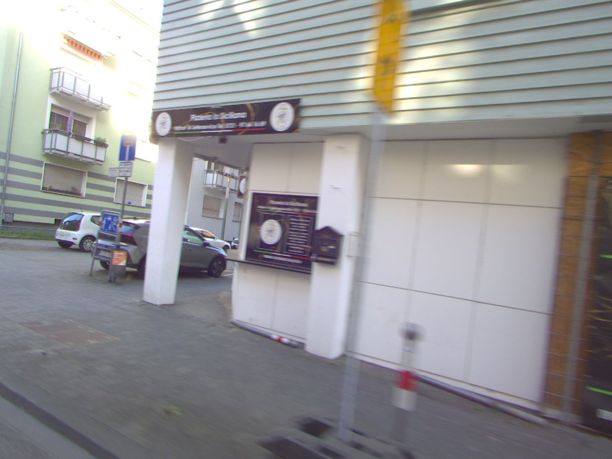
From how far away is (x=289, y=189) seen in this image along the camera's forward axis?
597 cm

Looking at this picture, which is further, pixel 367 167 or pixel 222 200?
pixel 222 200

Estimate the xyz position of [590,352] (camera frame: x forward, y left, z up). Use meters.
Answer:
(3.98, -2.95, -1.23)

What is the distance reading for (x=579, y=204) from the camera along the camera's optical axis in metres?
4.16

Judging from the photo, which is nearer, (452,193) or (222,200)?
(452,193)

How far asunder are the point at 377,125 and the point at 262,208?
4.33 metres

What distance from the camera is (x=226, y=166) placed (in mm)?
8742

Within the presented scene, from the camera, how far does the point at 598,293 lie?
3904 millimetres

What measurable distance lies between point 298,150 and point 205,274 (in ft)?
25.0

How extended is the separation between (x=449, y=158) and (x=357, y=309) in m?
2.29

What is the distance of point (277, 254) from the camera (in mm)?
5983

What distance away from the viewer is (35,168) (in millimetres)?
17287

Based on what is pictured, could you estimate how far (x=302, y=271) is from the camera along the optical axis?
572 cm

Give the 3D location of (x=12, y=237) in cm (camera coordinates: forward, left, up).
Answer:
(1511, 1207, -32)

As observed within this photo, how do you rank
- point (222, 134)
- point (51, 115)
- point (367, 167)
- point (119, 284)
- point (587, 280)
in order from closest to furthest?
point (587, 280), point (367, 167), point (222, 134), point (119, 284), point (51, 115)

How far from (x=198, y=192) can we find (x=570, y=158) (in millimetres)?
21787

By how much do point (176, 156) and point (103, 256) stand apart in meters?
4.21

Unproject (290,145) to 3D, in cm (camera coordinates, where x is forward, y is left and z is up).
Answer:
(604, 25, 128)

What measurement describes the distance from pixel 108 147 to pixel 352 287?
19.5 metres

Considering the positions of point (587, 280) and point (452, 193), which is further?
point (452, 193)

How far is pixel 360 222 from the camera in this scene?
5.33 meters

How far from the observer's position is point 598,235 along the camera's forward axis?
4.06 meters

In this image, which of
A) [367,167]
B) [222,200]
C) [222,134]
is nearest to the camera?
[367,167]
